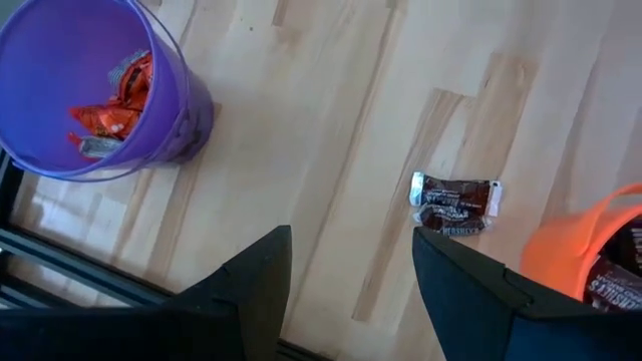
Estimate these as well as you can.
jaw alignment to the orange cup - 14.4 cm to the right, 4.9 cm down
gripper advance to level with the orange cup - 8.3 cm
